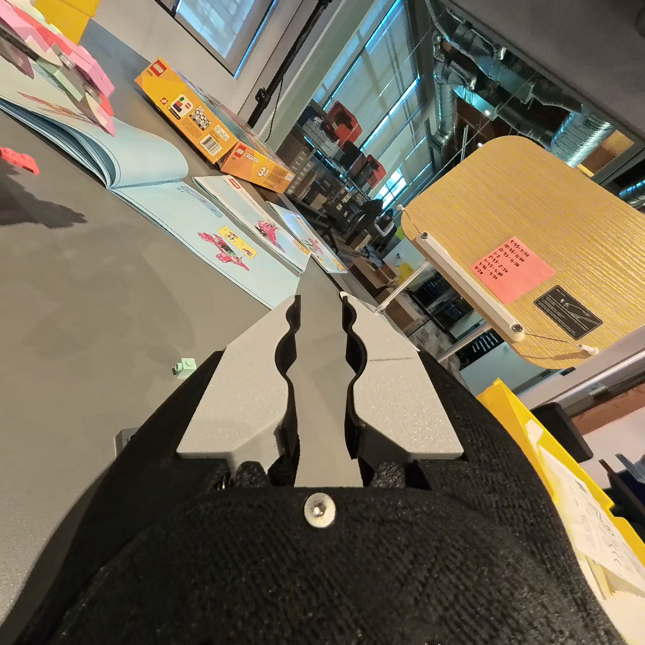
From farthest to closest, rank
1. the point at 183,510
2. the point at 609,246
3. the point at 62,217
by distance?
the point at 609,246
the point at 62,217
the point at 183,510

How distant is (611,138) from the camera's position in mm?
3026

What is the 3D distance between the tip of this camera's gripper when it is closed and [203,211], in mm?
252

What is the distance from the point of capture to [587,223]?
0.38 meters

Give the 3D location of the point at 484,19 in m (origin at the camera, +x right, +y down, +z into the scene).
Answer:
(1.329, -2.480, 2.214)

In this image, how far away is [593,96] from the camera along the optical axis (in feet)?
6.52

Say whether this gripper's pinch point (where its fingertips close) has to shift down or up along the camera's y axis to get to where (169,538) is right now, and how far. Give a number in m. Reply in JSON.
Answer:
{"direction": "down", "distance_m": 0.051}

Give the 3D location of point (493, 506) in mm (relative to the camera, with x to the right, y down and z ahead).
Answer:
(34, 37, 54)

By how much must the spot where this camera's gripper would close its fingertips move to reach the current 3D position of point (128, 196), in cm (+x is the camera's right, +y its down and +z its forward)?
(-17.2, -9.9, 8.8)

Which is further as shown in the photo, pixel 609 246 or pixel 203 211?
pixel 609 246

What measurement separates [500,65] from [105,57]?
3.94m

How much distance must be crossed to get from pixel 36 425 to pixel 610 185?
4.08 metres

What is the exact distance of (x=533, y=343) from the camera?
0.37 m

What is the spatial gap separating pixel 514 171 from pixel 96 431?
579 mm

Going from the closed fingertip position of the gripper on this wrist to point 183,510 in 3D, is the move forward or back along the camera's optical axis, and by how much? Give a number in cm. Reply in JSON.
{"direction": "back", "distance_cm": 10.3}

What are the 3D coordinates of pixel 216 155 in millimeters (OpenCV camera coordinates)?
(-176, -277, 448)

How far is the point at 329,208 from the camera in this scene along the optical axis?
14.343ft

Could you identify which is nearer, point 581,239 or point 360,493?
point 360,493

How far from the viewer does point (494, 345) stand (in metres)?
4.50

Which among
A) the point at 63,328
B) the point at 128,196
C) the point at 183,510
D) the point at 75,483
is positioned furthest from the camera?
the point at 128,196

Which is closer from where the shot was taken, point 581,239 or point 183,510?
point 183,510

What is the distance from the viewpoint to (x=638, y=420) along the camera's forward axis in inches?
119.73

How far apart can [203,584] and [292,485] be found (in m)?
0.14

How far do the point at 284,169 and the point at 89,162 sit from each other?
18.34 inches

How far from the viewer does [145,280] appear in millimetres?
196

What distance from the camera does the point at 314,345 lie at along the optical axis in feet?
0.99

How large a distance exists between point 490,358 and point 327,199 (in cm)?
369.8
